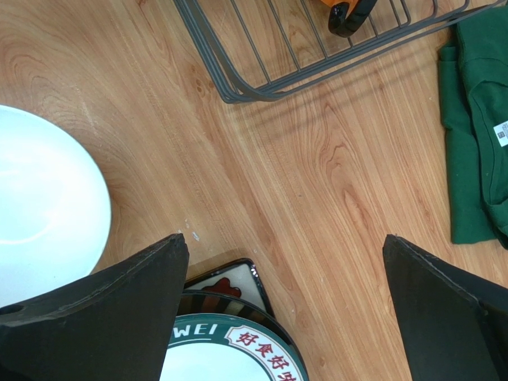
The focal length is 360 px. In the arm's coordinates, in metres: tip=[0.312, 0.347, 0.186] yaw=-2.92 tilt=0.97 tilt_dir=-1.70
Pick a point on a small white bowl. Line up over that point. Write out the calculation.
Small white bowl: at (21, 197)
Where the gripper would land: (199, 222)
Gap right in the image ~ -0.122 m
Gap up in the image ~ 0.020 m
Image right, in the arm's axes = (cos(yaw), sin(yaw)) = (cos(-2.92), sin(-2.92)) = (-0.976, -0.220)
Image up, in the arm's axes = (-sin(yaw), cos(yaw)) = (0.220, -0.976)
Move = gap right * image right + gap up * image up = -0.122 * (-0.976, -0.220) + 0.020 * (0.220, -0.976) = (0.123, 0.007) m
Target = tip + move = (0.312, 0.347) + (0.123, 0.007) = (0.435, 0.354) m
Length of the move = sqrt(0.123**2 + 0.007**2) = 0.123 m
Already lined up (within 0.02 m)? 0.123 >= 0.02, so no
